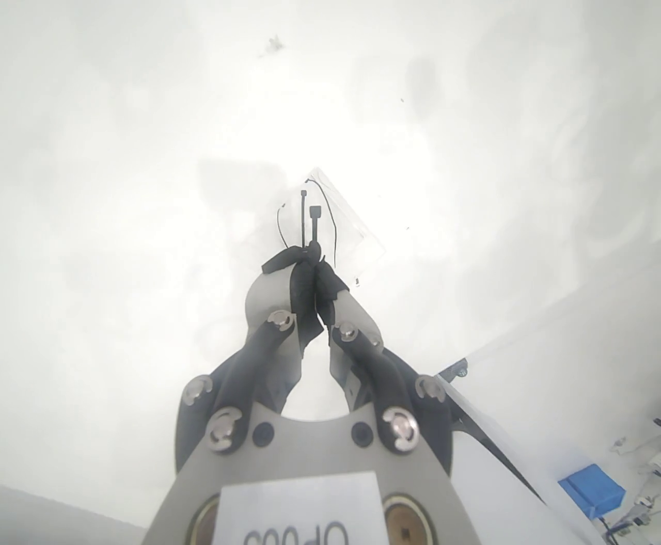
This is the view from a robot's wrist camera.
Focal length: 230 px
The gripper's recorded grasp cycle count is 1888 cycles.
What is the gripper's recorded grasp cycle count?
The gripper's recorded grasp cycle count is 1888 cycles.
Checking: how far is the surface at x=156, y=298 from my camera right now? Report lengths in millimeters. Just the number.
223
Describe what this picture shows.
A gripper with grey and black fingers is holding a clear plastic bag with thin black items over a bright white surface, with a blue object off to the lower right.
what is distance of the surface at x=46, y=68 to the camera
Report lengths in millimeters. Just the number.
151
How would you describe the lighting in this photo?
The photo is very bright and hazy, with a washed-out white background.
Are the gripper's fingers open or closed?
Closed, with the tips together
